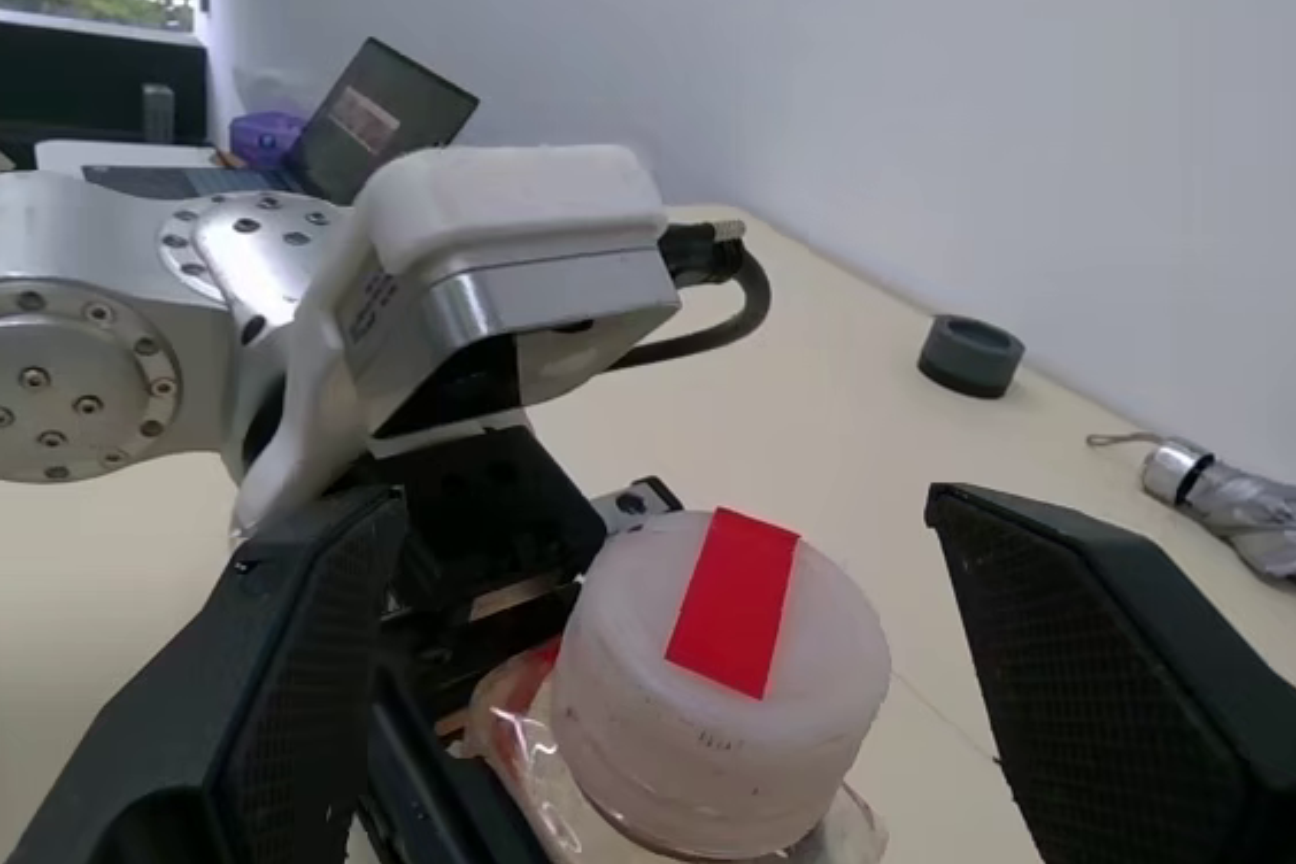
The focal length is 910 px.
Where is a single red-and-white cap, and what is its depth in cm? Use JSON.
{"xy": [720, 662], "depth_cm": 10.3}
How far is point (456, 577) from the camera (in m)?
0.156
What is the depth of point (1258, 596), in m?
0.467
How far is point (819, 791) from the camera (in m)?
0.105
